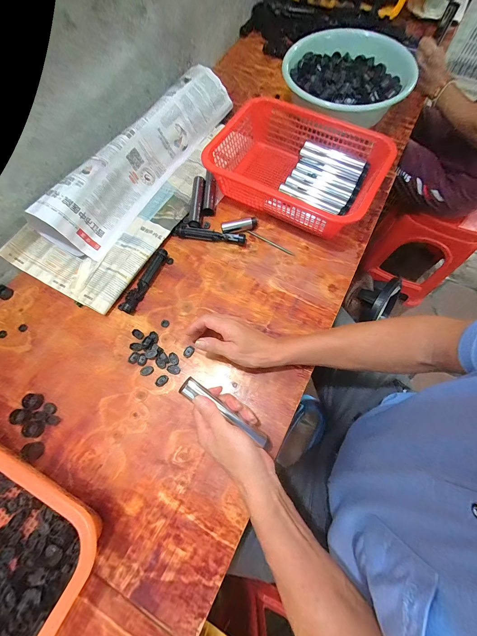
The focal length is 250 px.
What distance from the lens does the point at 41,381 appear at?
439 mm

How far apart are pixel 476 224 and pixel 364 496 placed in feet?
3.062

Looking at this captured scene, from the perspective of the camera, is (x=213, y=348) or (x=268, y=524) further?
(x=213, y=348)

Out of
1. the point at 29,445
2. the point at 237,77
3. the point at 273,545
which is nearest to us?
the point at 273,545

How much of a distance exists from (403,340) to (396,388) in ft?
0.584

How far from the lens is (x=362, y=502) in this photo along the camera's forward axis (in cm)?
29.4

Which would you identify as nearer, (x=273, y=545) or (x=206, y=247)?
(x=273, y=545)

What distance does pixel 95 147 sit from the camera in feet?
1.772

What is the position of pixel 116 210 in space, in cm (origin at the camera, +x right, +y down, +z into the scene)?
(-25.5, -22.5, 53.0)

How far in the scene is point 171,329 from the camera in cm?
46.7

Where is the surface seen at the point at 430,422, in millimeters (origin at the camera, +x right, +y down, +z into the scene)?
(202, 109, 266)

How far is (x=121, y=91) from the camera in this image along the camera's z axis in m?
0.544

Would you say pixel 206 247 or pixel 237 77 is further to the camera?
pixel 237 77

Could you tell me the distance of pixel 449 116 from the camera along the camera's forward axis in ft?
2.066

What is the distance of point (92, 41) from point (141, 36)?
0.428 feet

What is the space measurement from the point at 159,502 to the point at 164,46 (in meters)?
0.922

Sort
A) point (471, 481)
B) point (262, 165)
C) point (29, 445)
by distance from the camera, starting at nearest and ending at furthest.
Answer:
point (471, 481) < point (29, 445) < point (262, 165)

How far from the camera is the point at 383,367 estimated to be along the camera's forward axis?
1.251 feet

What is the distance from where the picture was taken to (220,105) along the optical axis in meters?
0.624

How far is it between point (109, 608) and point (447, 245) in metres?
1.186

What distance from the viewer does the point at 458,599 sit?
6.68 inches

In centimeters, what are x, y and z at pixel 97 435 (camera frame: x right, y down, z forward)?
(-22.7, 18.9, 40.7)

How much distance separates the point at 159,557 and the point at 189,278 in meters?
0.436
